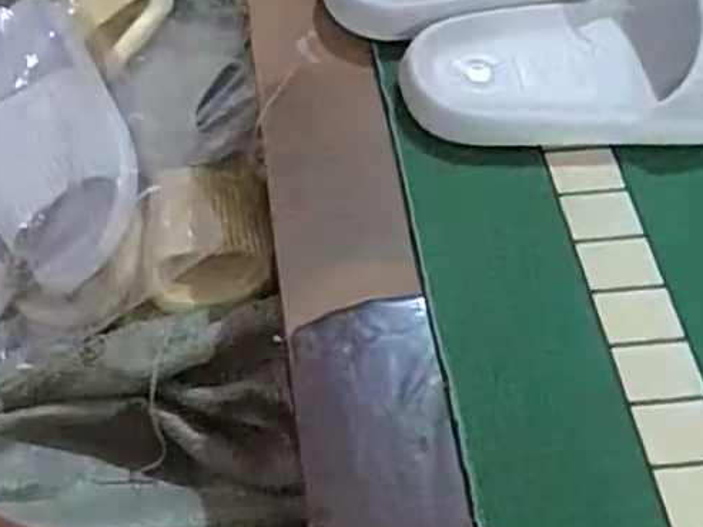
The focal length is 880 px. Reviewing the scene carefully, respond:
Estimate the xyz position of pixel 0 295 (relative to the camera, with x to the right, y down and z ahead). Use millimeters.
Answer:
(-252, 23, 615)

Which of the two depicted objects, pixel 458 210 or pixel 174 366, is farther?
pixel 174 366

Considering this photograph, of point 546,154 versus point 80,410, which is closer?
point 546,154

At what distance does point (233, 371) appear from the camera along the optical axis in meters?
0.571

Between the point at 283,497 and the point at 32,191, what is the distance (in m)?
0.279

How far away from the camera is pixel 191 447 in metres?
0.582

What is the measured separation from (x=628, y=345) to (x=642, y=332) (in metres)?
0.011

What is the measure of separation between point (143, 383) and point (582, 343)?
282mm

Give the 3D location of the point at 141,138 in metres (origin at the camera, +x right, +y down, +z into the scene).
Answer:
(-0.154, -0.092, 0.632)

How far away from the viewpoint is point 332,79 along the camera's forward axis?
0.553m

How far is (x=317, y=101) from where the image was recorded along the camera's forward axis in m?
0.554

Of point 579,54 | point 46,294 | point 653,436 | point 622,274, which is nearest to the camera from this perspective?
point 653,436

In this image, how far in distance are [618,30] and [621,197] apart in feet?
0.355

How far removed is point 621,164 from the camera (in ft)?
1.688

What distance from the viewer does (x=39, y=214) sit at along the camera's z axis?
2.005 feet

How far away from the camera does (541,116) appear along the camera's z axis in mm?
512

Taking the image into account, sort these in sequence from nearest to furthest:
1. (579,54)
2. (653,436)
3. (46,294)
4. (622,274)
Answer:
(653,436), (622,274), (579,54), (46,294)

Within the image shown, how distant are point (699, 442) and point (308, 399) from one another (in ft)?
0.595

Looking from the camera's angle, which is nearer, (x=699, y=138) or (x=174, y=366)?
(x=699, y=138)

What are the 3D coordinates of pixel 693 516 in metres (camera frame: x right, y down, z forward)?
(0.151, 0.112, 0.410)

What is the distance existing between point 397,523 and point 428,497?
1.8 centimetres

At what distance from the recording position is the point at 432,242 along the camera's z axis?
47.4cm

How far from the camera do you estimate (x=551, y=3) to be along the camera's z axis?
54.8 cm
